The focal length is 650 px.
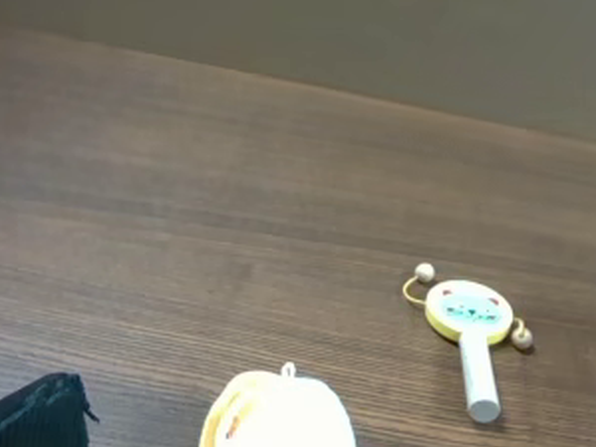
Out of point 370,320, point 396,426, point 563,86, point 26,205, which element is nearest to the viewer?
point 396,426

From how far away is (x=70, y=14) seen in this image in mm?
634

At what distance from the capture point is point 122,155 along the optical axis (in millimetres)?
475

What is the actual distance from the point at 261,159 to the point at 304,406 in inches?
11.17

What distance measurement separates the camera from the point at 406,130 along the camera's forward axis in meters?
0.560

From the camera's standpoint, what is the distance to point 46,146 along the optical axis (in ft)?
1.567

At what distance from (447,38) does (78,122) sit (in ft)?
1.037

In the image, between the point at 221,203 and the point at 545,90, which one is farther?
the point at 545,90

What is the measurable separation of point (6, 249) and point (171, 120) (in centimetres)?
18.5

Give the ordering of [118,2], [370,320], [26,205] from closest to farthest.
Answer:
[370,320]
[26,205]
[118,2]

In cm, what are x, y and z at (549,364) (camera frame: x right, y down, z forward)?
(13.8, 7.8, 34.3)

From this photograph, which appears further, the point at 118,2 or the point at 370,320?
the point at 118,2

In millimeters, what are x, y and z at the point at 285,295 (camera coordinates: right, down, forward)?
(-6, 39, 371)

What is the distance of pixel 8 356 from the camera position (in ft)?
1.049

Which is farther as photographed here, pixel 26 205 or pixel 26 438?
pixel 26 205

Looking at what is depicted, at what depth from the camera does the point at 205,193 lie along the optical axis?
17.63 inches

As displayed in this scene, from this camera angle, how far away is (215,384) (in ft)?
1.036

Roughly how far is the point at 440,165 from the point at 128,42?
1.071 ft

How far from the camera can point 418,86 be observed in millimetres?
597

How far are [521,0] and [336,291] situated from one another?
328 millimetres

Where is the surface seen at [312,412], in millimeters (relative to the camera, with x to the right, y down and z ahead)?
(6, 66, 233)

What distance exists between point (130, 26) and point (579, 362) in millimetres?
497

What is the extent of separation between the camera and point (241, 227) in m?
0.419
